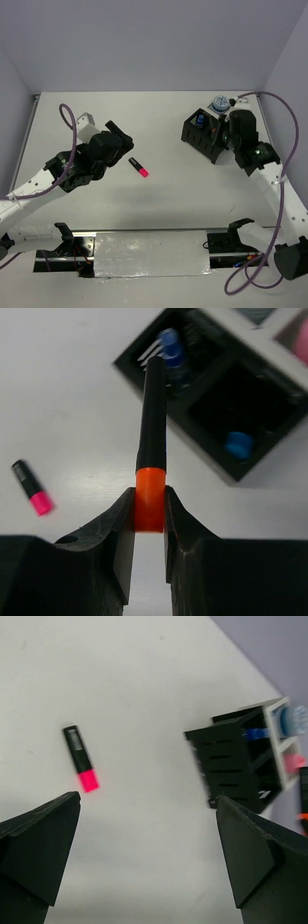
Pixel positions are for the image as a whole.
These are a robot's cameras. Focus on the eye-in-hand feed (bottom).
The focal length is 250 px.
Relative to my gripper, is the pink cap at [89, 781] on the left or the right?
For the pink cap at [89, 781], it's left.
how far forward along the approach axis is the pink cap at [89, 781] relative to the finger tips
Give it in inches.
6.1 inches or so.
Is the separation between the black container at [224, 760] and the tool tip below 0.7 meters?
Yes.
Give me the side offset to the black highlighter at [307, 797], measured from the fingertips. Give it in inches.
Around 8.8 inches right.
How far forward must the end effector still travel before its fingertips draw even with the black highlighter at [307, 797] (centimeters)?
Roughly 12.1 centimeters.
